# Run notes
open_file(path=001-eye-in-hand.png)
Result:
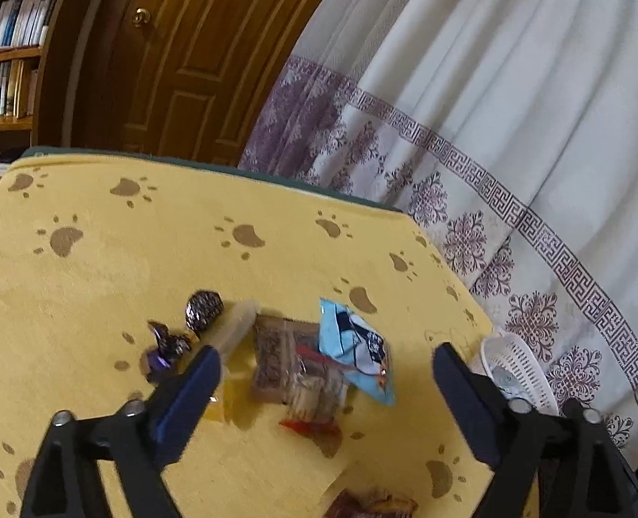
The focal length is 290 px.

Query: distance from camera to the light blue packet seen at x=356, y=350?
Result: That's 24.9 centimetres.
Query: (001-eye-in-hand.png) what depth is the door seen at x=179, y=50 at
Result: 77.4 centimetres or so.
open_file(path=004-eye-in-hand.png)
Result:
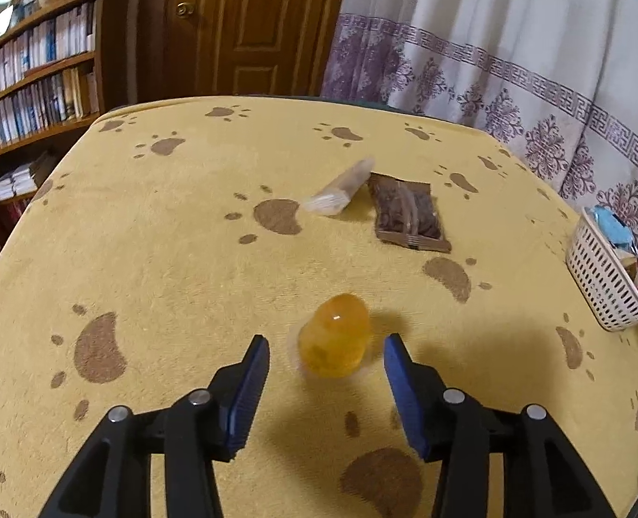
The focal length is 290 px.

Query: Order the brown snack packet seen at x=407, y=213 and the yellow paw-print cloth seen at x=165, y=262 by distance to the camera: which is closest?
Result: The yellow paw-print cloth sits closer.
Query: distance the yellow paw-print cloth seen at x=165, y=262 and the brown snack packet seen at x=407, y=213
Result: Estimated: 18.7 centimetres.
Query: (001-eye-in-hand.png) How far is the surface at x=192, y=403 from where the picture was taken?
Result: The surface at x=192, y=403 sits about 7.6 centimetres away.
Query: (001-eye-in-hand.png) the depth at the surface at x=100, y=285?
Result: The surface at x=100, y=285 sits about 20.9 centimetres away.
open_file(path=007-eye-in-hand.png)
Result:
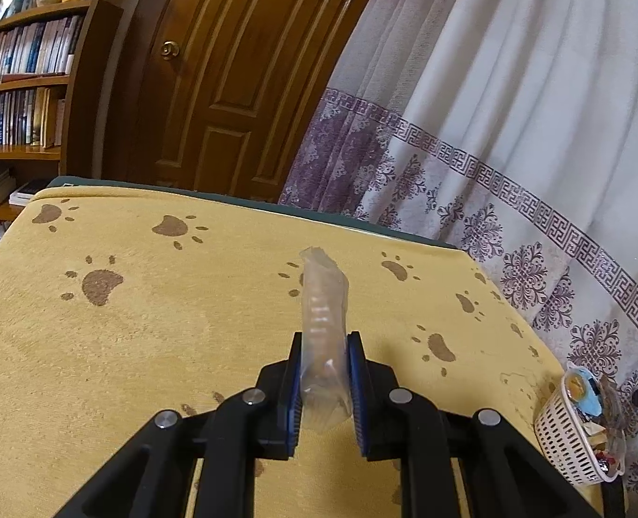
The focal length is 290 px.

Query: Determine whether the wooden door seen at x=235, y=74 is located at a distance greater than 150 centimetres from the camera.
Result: No.
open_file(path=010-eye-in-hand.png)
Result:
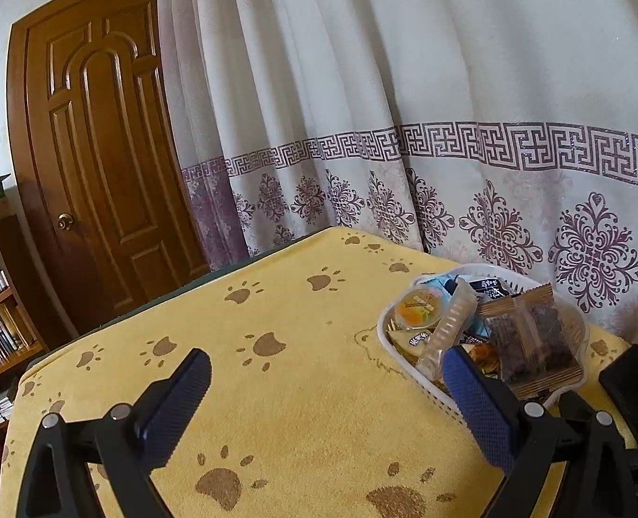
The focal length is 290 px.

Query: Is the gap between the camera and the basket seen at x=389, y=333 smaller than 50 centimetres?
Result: Yes.
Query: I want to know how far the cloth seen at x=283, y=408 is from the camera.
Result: It's 25.2 centimetres away.
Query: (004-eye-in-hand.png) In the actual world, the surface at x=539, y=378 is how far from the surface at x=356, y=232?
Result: Looks like 18.8 centimetres.
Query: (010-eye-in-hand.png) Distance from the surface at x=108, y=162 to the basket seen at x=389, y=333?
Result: Approximately 126.0 centimetres.
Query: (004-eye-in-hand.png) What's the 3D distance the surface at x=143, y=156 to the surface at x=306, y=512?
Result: They're about 33.4 centimetres apart.
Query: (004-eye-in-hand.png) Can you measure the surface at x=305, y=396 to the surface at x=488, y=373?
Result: That's roughly 12.1 centimetres.
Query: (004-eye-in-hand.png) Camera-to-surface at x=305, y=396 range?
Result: Maybe 13.5 centimetres.
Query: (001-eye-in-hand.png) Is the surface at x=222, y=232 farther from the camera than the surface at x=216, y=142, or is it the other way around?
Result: The surface at x=216, y=142, it's more distant.
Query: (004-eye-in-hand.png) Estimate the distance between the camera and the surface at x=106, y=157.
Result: The camera is 25.0 centimetres from the surface at x=106, y=157.
